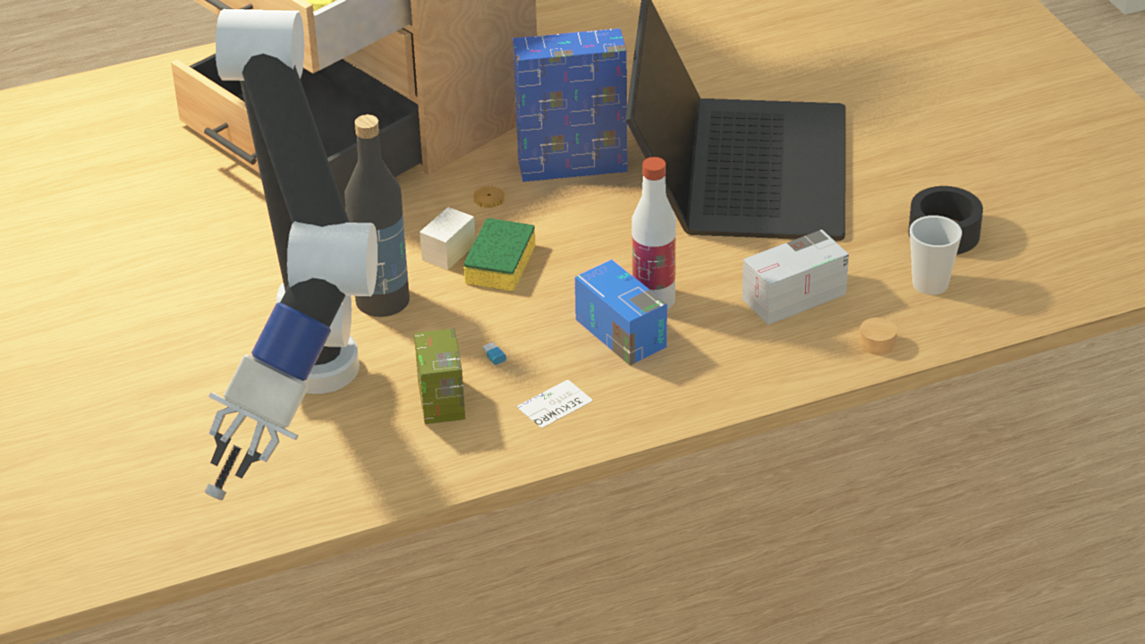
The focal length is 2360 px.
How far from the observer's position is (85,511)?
2.979m

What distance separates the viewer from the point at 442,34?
340.3cm

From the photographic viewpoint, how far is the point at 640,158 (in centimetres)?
354.7

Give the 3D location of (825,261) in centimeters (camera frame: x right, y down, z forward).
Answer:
(34.5, -8.3, 322.8)

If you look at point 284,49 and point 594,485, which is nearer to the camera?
point 284,49

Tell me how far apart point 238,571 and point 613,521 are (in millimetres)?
1252

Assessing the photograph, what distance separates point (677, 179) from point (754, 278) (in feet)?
0.825

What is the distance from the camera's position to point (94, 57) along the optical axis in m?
5.223

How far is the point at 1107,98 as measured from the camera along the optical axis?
364.6cm

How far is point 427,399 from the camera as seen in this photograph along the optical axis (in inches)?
120.74

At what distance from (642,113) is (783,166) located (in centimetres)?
27.8

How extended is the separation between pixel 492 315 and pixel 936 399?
1.288 meters

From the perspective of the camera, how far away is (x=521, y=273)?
3.332 m

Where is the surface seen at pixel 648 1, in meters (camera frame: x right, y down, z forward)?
(0.114, -0.479, 3.529)

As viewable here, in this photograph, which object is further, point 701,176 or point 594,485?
point 594,485

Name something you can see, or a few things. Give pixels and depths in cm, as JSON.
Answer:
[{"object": "box", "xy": [571, 104], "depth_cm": 343.0}]

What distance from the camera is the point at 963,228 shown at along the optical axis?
332.4 centimetres

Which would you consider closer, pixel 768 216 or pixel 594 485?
pixel 768 216
